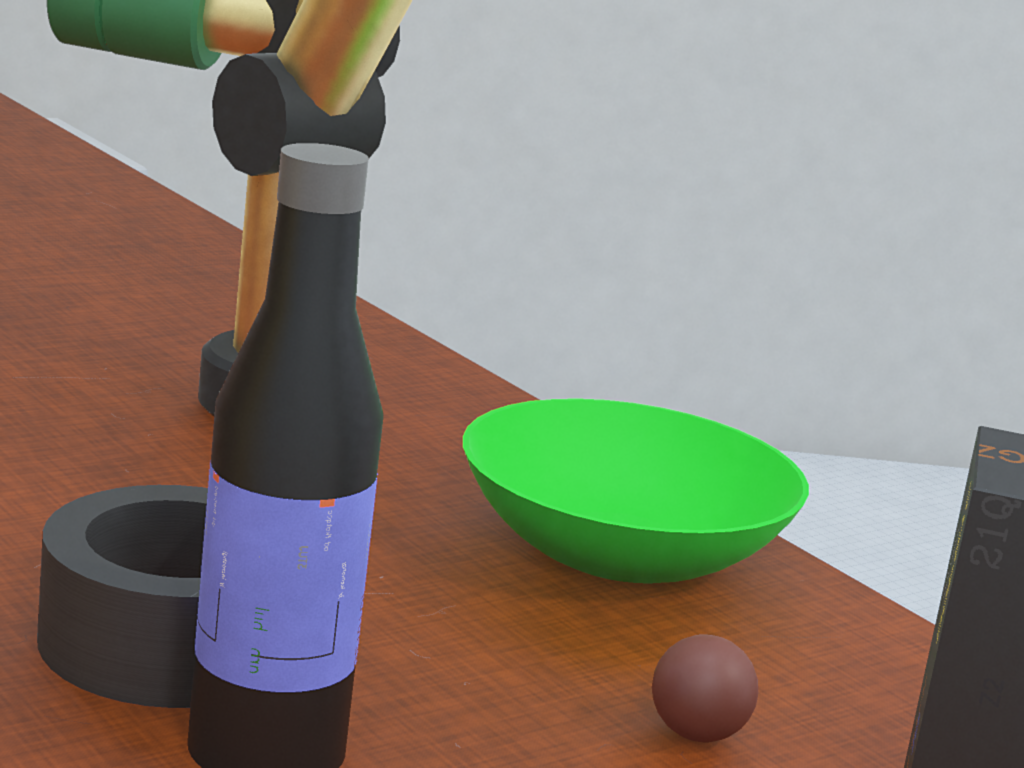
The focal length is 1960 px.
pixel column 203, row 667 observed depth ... 28 in
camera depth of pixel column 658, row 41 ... 134 in
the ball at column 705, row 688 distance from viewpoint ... 30 in
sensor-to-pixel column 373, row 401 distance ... 27 in
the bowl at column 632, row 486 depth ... 40 in
